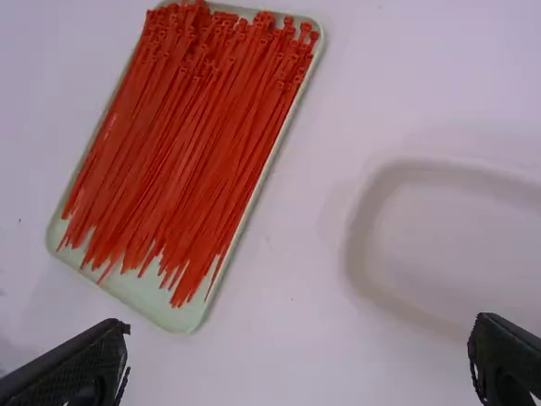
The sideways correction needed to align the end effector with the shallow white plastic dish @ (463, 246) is 14 cm right.
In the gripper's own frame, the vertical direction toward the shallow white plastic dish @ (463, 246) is down.
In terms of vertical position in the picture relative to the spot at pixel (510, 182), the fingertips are further down.
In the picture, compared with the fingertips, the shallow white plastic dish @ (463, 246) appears higher.
